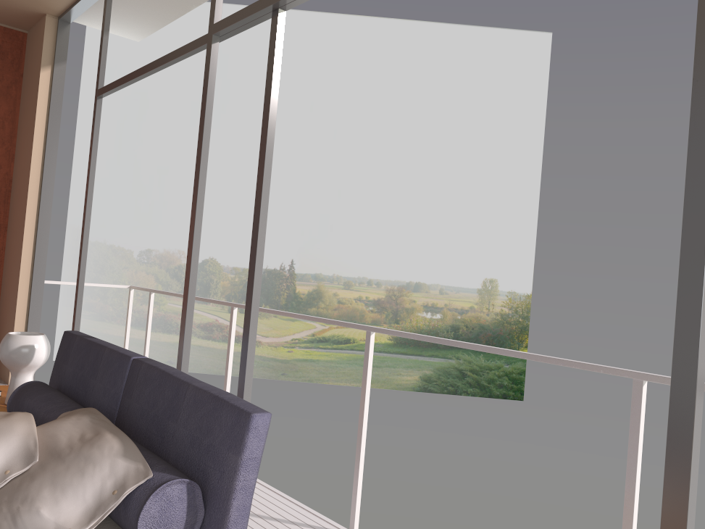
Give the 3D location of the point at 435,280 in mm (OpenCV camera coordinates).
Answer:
(2843, 529, 21904)

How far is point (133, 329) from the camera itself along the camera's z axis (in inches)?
859

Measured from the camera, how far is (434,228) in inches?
864

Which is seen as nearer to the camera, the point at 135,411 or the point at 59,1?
the point at 135,411

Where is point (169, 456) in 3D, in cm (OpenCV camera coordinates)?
(-55, 57, 193)

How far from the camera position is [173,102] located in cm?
2200

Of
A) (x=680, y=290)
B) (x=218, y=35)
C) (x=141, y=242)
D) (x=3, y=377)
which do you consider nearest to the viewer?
(x=680, y=290)

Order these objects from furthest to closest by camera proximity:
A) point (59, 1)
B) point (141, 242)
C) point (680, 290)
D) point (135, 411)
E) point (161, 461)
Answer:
1. point (141, 242)
2. point (59, 1)
3. point (135, 411)
4. point (161, 461)
5. point (680, 290)

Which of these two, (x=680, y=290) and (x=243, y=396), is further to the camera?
(x=243, y=396)

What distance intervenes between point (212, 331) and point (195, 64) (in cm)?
918

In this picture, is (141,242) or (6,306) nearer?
(6,306)

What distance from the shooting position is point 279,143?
22.0 metres

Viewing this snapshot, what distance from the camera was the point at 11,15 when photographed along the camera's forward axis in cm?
510

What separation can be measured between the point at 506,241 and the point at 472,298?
226cm

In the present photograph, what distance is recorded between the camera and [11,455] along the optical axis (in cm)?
183

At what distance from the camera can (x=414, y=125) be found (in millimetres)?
22025

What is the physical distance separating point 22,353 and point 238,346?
62.7ft

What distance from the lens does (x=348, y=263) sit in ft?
71.9

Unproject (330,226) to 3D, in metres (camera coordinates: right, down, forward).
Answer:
(-0.74, -1.30, 21.93)

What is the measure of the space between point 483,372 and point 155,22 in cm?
1872

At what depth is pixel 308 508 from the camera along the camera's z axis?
11.2 feet

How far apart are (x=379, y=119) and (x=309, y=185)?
10.9ft

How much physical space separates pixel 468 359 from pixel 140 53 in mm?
15318
